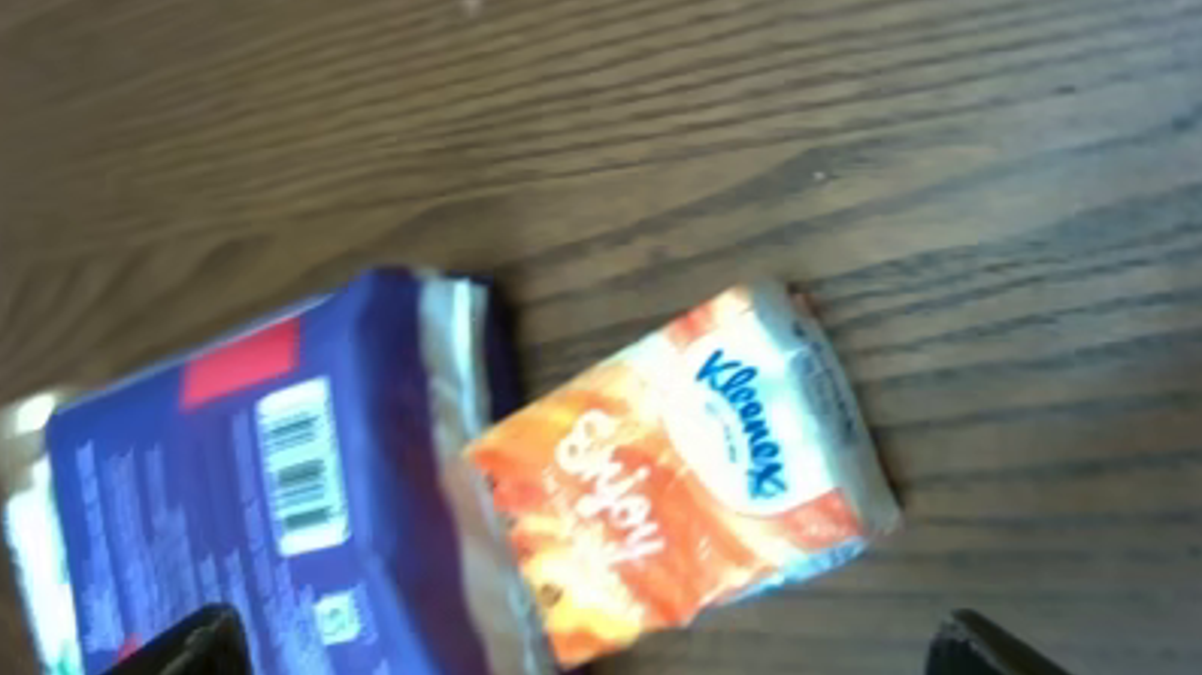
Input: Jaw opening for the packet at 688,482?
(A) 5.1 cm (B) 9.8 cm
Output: (A) 5.1 cm
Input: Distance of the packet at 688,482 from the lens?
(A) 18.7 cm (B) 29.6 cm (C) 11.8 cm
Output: (A) 18.7 cm
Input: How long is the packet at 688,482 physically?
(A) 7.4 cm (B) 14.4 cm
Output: (A) 7.4 cm
